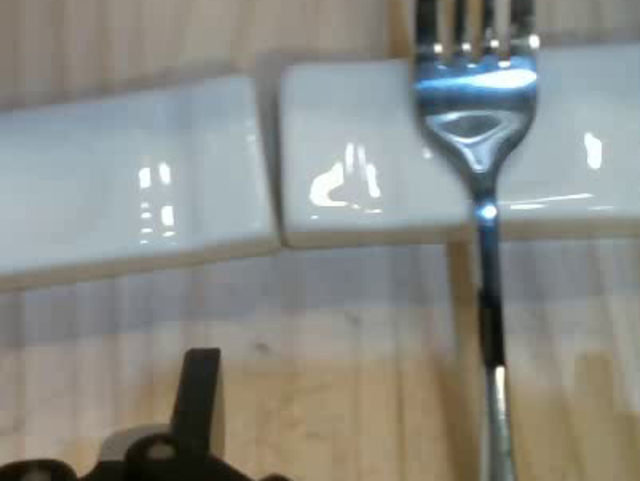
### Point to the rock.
I can't spot any rock.

### Give the depth of the point at column 498, row 320 relative to the camera. Give it in inches.
About 9.0 in.

### How far away does the point at column 74, row 64 sit from the point where this was shot (inches)?
Around 9.9 in.

### At which pixel can you see a fork, and how far away, in inches?
column 479, row 112, 8.6 in

